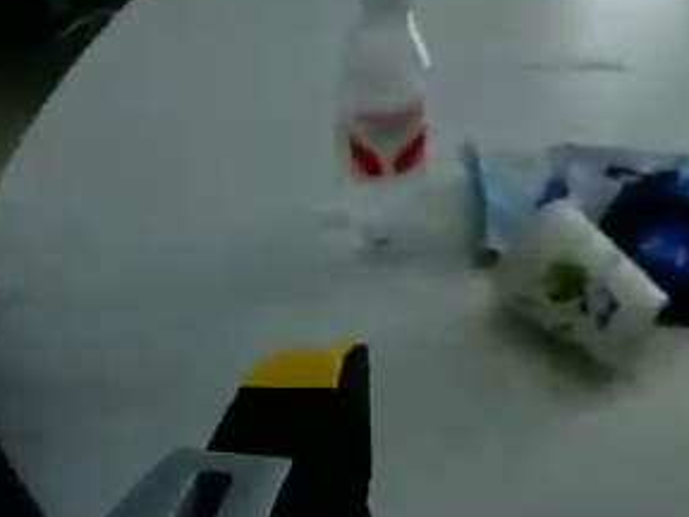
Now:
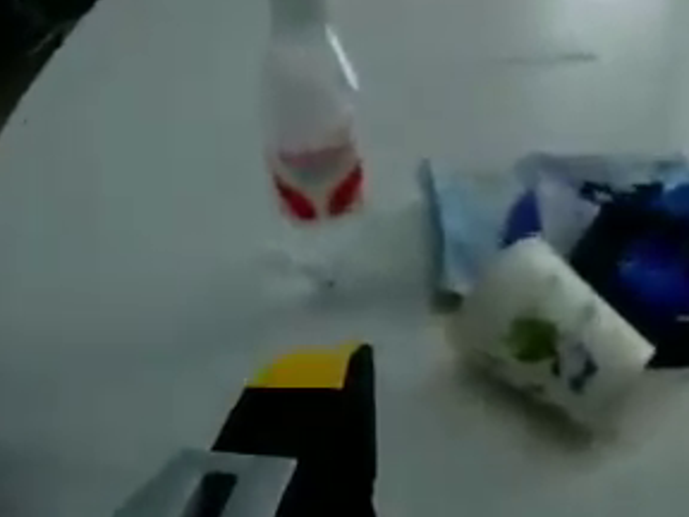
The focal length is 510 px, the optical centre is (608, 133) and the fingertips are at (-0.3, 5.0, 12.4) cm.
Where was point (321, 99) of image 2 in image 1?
[395, 77]
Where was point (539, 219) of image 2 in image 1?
[569, 192]
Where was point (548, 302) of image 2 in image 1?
[579, 251]
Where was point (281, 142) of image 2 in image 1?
[357, 106]
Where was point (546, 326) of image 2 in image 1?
[577, 270]
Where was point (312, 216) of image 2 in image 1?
[378, 173]
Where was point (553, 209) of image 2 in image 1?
[582, 186]
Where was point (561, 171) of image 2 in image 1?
[588, 157]
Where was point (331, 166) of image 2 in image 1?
[401, 128]
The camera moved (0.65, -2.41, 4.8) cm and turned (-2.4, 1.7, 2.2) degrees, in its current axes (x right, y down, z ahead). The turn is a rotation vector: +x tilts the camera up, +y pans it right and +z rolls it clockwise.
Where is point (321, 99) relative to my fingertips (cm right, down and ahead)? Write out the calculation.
In image 1: (395, 77)
Lens distortion: too large to triangulate
Depth ≈ 19.9 cm
Right of the camera ≈ -12.7 cm
Down from the camera ≈ -1.5 cm
From the fingertips = (right, down, depth) - fingertips = (-12.7, -1.5, 19.9) - (-0.3, 5.0, 12.4) = (-12.4, -6.5, 7.5) cm
Would closing now pinch that exact spot? no
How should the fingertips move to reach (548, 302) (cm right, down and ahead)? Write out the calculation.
In image 1: (579, 251)
Lens distortion: too large to triangulate
Depth ≈ 21.8 cm
Right of the camera ≈ -2.7 cm
Down from the camera ≈ 7.5 cm
From the fingertips = (right, down, depth) - fingertips = (-2.7, 7.5, 21.8) - (-0.3, 5.0, 12.4) = (-2.4, 2.5, 9.4) cm
Would closing now pinch that exact spot? no
